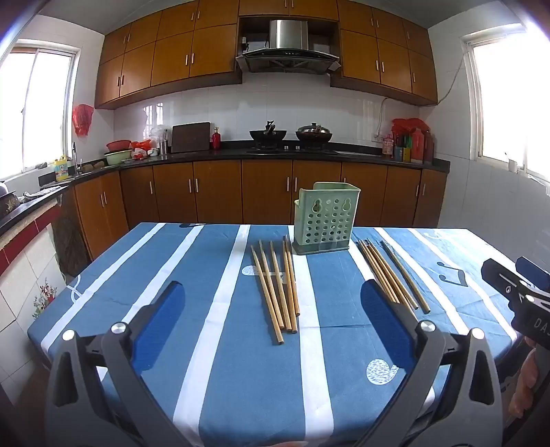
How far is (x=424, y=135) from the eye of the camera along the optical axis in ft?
5.172

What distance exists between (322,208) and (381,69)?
1884 mm

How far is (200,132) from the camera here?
1871 millimetres

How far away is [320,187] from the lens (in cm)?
46.2

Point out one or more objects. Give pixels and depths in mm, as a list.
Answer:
- green perforated utensil holder [325,218]: 428 mm

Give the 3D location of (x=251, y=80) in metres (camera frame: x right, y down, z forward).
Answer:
(-0.226, -1.426, 1.741)

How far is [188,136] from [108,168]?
0.864 meters

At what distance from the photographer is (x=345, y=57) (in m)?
1.334

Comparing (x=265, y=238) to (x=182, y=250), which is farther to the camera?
(x=265, y=238)

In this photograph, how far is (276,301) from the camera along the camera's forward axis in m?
0.311

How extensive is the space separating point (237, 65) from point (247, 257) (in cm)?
175.9

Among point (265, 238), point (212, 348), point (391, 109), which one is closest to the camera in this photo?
point (212, 348)

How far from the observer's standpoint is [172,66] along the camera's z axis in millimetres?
1329

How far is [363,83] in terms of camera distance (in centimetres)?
150.1

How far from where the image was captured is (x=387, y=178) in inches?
60.75

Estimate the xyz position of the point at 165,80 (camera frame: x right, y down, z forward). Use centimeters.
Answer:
(-97.5, -128.8, 138.4)

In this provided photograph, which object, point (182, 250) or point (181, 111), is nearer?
point (182, 250)

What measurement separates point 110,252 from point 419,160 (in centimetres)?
232.5
